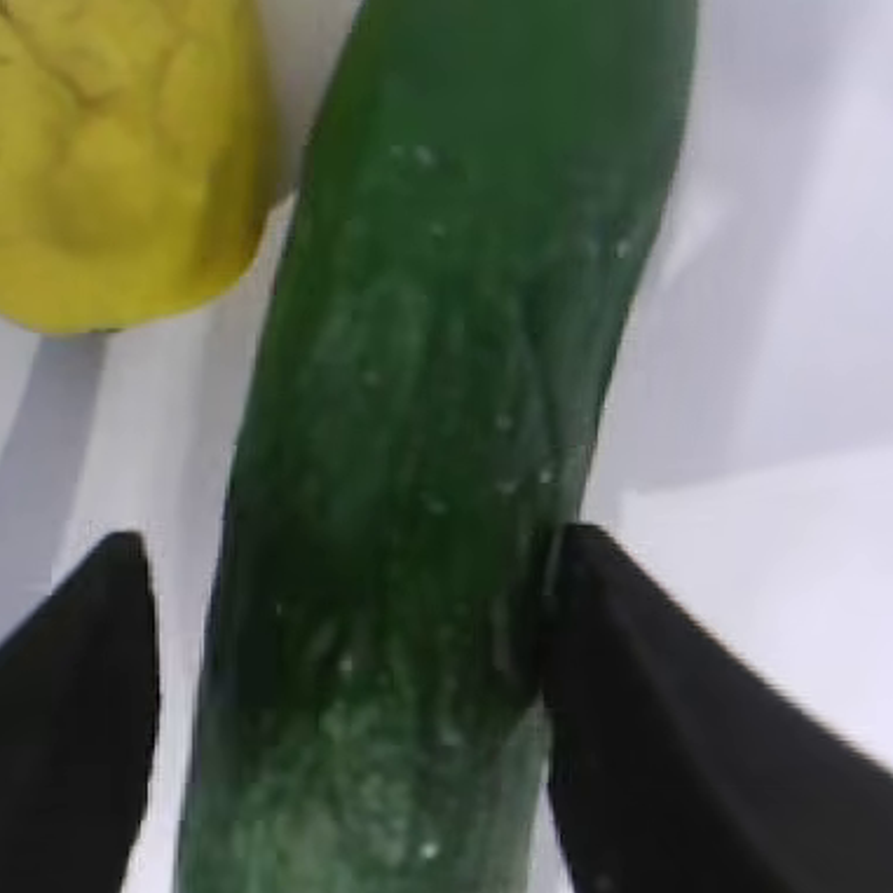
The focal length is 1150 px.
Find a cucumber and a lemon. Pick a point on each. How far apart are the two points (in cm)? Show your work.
Cucumber: at (469, 312), depth ≈ 9.9 cm
Lemon: at (45, 69), depth ≈ 11.3 cm
Difference across the image ≈ 4.7 cm
Depth difference = 11.3 - 9.9 = 1.4 cm
Straight-line distance = sqrt(difference across the image^2 + depth difference^2) = sqrt(4.7^2 + 1.4^2) = 4.9 cm
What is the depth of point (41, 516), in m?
0.176
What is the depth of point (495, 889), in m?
0.111
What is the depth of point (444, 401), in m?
0.100
